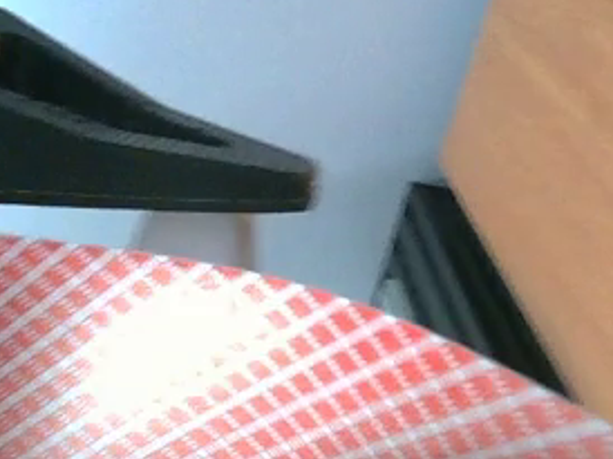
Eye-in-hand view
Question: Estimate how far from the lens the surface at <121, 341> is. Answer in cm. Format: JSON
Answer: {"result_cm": 9}

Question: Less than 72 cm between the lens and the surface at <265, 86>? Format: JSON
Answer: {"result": true}

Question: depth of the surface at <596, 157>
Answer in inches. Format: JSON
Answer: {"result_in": 14}

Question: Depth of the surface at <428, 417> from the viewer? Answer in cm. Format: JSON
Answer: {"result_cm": 8}

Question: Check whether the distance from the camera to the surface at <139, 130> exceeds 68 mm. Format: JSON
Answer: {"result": true}

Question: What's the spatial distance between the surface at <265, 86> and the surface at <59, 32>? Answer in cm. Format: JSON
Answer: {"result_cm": 12}

